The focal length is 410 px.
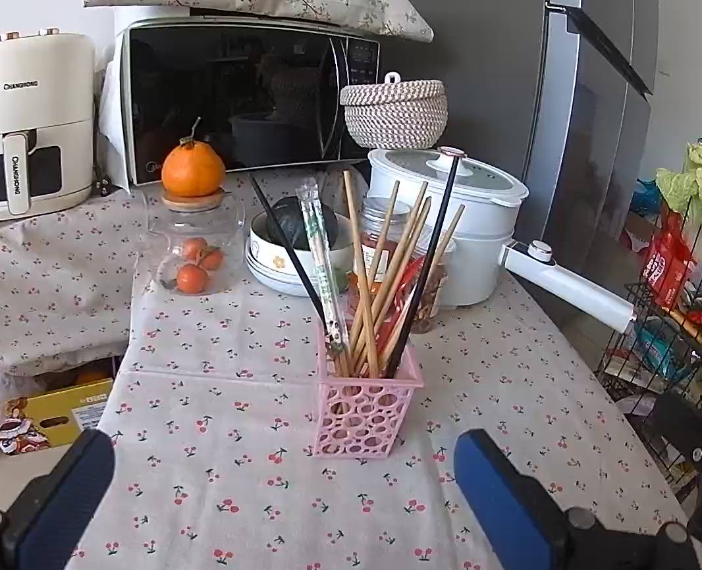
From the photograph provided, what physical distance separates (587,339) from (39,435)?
1.428m

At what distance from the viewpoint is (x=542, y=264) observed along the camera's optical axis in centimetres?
49.5

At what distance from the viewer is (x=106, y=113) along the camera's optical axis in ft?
1.684

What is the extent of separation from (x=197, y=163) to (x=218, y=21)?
0.244m

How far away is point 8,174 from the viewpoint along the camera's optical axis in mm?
379

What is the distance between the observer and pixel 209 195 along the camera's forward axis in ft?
1.591

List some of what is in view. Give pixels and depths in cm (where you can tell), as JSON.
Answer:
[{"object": "air fryer", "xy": [27, 122], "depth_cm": 40.5}, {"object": "chopsticks", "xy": [363, 272]}, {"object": "pink basket", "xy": [367, 406], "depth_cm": 29.8}, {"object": "worktop", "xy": [301, 563], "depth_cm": 23.8}]

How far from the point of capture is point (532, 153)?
2.223 feet

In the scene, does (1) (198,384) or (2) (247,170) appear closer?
(1) (198,384)

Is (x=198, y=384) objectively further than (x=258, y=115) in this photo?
No

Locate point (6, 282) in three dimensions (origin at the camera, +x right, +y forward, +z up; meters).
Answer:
(-0.513, 0.450, 0.016)

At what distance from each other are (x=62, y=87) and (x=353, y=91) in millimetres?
432

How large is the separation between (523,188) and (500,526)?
0.531m

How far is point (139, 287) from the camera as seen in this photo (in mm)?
543

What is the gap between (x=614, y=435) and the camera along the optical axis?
381 millimetres

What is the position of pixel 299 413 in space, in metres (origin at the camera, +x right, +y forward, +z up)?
(-0.047, 0.368, -0.121)

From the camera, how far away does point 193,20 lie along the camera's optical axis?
0.453 m

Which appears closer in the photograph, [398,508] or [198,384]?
[398,508]
